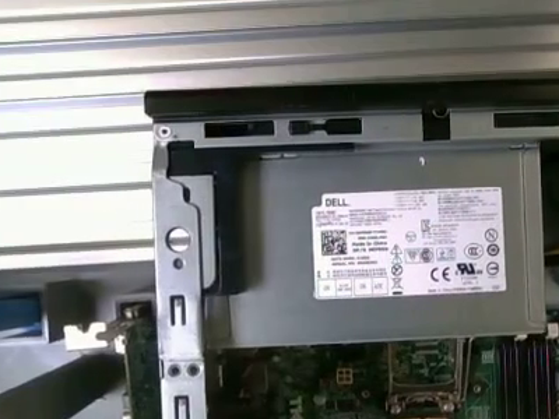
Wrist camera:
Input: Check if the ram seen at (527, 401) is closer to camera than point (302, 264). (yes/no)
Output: No
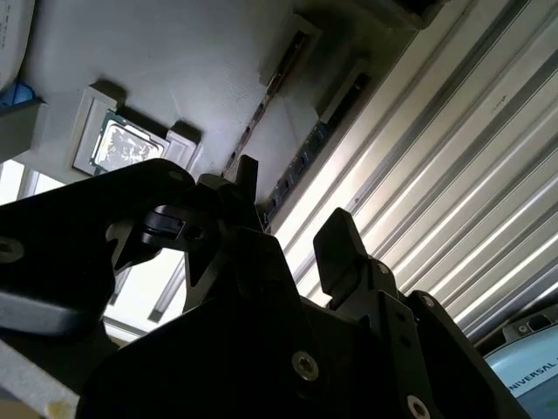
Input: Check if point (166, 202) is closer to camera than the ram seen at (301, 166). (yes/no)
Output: Yes
